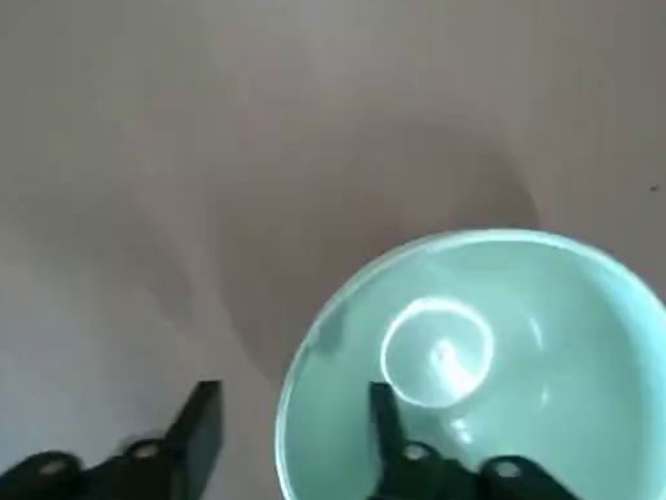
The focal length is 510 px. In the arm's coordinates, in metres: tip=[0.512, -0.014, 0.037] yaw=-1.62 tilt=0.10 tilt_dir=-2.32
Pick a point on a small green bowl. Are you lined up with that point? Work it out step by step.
Small green bowl: at (529, 351)
Going straight down, the gripper lands at: (296, 406)
Gap right in the image ≈ 0.082 m
Gap up in the image ≈ 0.007 m
Image right, in the arm's axes = (cos(yaw), sin(yaw)) = (cos(-1.62), sin(-1.62)) = (-0.049, -0.999)
Image up, in the arm's axes = (-sin(yaw), cos(yaw)) = (0.999, -0.049)
Move = gap right · image right + gap up · image up = 0.082 · (-0.049, -0.999) + 0.007 · (0.999, -0.049) = (0.003, -0.082) m
New position = tip + move = (0.512, -0.014) + (0.003, -0.082) = (0.515, -0.096) m
Distance to move = √(0.003² + (-0.082)²) = 0.082 m
Lined up (within 0.02 m)? 0.082 ≥ 0.02, so no
